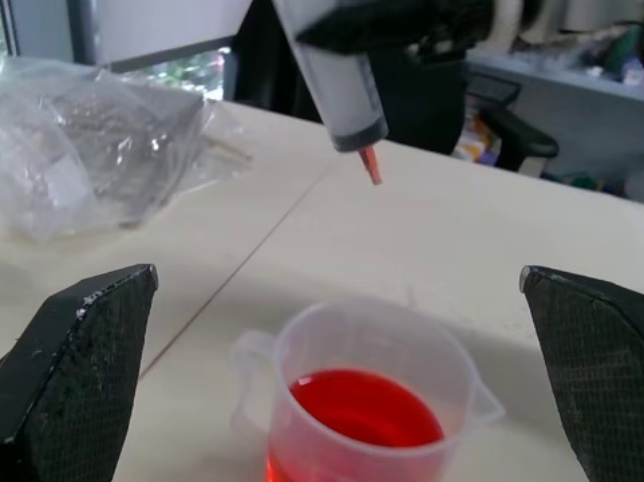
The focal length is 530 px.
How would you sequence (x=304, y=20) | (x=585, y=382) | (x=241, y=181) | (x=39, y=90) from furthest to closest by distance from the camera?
(x=241, y=181)
(x=39, y=90)
(x=304, y=20)
(x=585, y=382)

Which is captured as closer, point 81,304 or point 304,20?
point 81,304

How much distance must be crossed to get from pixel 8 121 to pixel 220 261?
190 millimetres

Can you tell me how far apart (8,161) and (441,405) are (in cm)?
32.8

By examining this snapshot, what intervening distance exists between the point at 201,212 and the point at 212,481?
0.285 m

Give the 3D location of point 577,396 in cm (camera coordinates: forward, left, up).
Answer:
(8.8, -4.2, -2.6)

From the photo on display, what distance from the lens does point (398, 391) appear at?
26.9 cm

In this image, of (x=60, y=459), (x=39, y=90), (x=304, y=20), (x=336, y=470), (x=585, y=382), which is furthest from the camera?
(x=39, y=90)

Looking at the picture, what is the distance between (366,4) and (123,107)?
0.925 feet

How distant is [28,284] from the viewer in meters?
0.386

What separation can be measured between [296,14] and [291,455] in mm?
212

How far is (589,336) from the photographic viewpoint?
0.264 ft

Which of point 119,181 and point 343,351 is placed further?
point 119,181

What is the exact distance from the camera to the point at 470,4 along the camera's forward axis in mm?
271

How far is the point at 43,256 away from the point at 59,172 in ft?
0.274

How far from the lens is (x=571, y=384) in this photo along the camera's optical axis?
90 millimetres

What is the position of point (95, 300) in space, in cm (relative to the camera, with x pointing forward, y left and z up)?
(7.3, 3.2, -0.9)

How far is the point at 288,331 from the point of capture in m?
0.246

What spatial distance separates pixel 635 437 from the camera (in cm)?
7.1

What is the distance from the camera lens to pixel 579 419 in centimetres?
8.8

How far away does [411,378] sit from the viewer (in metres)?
0.273

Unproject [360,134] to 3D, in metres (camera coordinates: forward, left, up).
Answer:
(0.320, -0.023, 0.064)

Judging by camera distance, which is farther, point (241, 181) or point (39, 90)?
point (241, 181)
